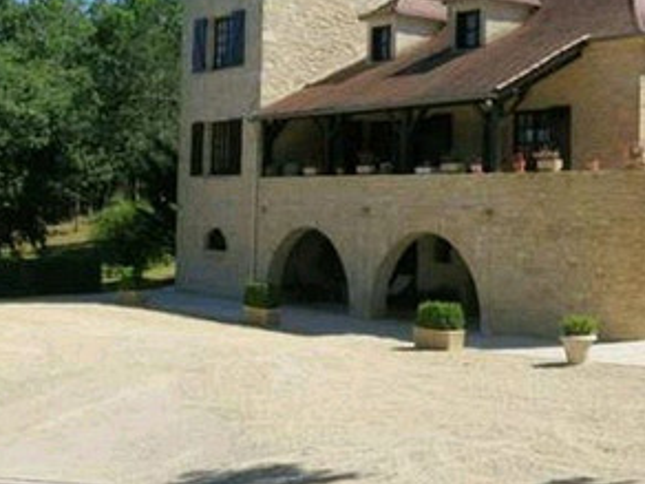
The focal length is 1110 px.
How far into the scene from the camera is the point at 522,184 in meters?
21.9

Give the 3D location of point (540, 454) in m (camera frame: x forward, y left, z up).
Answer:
(12.15, -2.39, -2.33)

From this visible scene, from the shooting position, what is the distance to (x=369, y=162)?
89.5 feet

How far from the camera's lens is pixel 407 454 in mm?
12413

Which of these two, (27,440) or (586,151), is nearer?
(27,440)

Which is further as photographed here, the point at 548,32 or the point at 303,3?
the point at 303,3

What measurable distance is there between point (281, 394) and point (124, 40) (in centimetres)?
3673

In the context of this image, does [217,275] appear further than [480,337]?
Yes

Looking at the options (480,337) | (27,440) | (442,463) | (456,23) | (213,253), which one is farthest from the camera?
(213,253)

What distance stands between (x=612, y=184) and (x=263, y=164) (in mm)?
12226

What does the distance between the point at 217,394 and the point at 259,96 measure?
49.0ft

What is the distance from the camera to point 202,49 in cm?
3295

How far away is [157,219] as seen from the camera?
3708cm

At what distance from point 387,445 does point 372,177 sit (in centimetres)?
1330

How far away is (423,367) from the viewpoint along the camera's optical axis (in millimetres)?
18536

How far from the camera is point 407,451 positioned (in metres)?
12.5

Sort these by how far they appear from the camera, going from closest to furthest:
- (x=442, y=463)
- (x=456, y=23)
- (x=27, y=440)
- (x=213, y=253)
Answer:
(x=442, y=463), (x=27, y=440), (x=456, y=23), (x=213, y=253)

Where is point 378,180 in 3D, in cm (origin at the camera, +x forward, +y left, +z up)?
(2543, -130, 143)

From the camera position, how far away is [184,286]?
33727 mm

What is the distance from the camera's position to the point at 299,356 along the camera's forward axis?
2013 centimetres

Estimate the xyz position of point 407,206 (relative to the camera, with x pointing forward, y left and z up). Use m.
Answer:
(24.59, -1.90, 0.79)

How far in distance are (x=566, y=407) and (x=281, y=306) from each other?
14345 mm

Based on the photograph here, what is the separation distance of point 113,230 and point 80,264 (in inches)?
162
